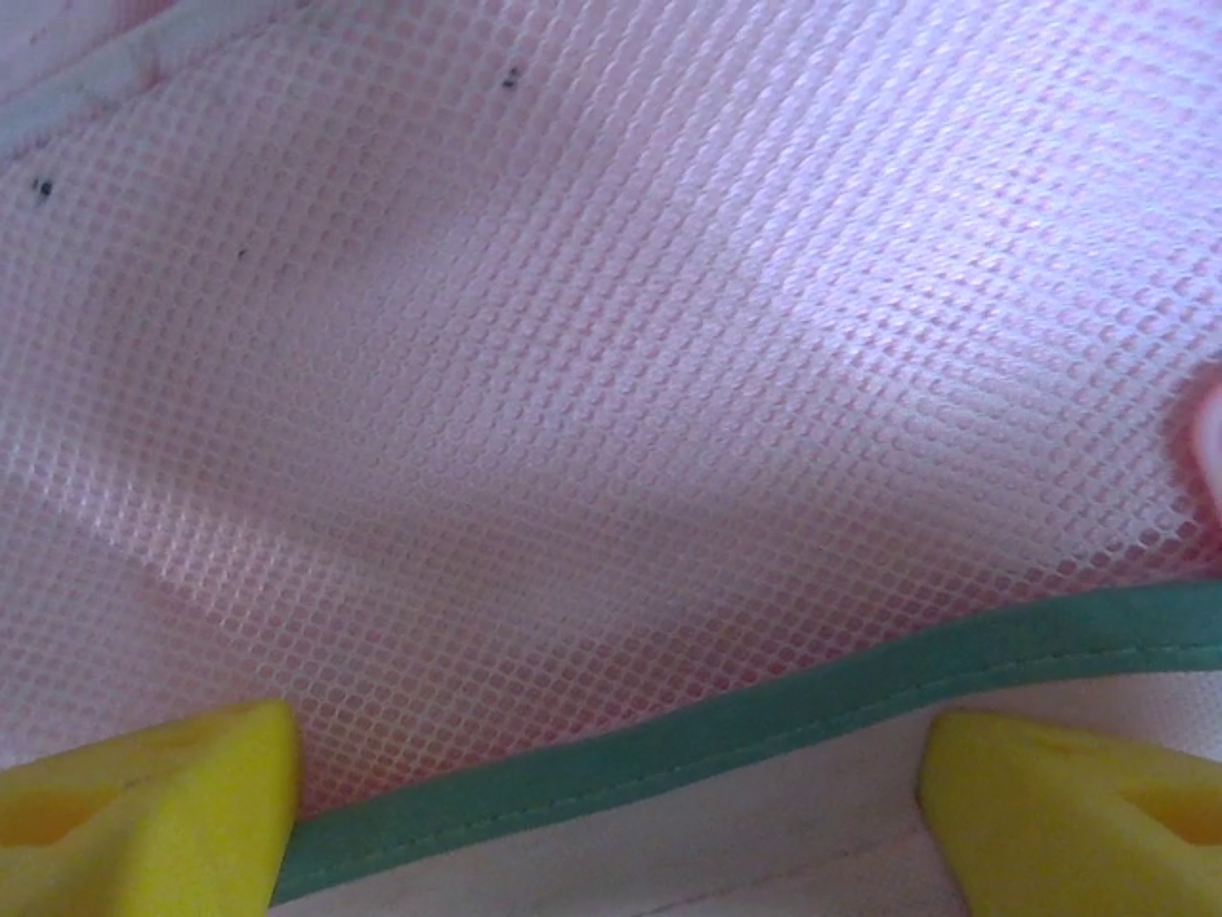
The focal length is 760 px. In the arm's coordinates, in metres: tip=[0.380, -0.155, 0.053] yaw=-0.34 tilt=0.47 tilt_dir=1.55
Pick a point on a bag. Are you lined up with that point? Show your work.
Bag: pixel (611, 344)
Spot straight below the gripper: (619, 737)
Error right in the picture ≈ 0.001 m
Error up in the picture ≈ 0.048 m
Picture right, in the arm's axes = (cos(yaw), sin(yaw)) = (cos(-0.34), sin(-0.34)) = (0.943, -0.333)
Picture up, in the arm's axes = (-sin(yaw), cos(yaw)) = (0.333, 0.943)
Move = error right * picture right + error up * picture up = 0.001 * (0.943, -0.333) + 0.048 * (0.333, 0.943) = (0.017, 0.045) m
New position = tip + move = (0.380, -0.155) + (0.017, 0.045) = (0.397, -0.110) m
Distance to move = sqrt(0.017^2 + 0.045^2) = 0.048 m
Lined up (within 0.02 m)? 0.048 >= 0.02, so no
